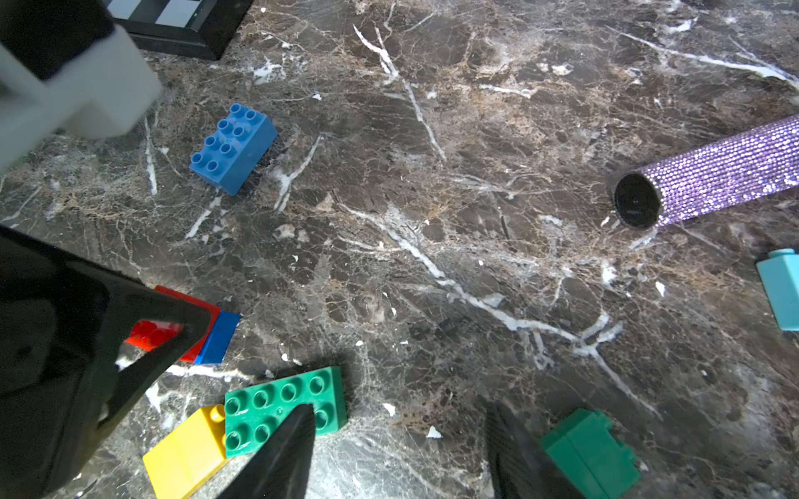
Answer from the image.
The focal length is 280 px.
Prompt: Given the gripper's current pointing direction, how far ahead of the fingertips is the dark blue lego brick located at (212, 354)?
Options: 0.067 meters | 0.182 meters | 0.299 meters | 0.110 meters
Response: 0.067 meters

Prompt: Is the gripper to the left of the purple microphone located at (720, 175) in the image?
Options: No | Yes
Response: Yes

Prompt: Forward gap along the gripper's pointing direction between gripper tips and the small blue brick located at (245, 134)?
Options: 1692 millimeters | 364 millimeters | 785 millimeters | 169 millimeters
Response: 169 millimeters

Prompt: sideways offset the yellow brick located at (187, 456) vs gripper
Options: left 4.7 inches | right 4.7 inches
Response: left 4.7 inches

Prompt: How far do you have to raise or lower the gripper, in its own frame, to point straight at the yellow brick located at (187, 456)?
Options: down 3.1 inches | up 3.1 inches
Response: down 3.1 inches

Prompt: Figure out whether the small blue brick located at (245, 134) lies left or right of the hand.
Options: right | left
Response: left

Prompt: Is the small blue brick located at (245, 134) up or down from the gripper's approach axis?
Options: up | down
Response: up

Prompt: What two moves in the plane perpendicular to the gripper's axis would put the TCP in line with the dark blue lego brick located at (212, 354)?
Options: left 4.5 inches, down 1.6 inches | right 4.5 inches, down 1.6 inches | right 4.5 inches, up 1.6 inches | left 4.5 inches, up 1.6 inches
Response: left 4.5 inches, down 1.6 inches

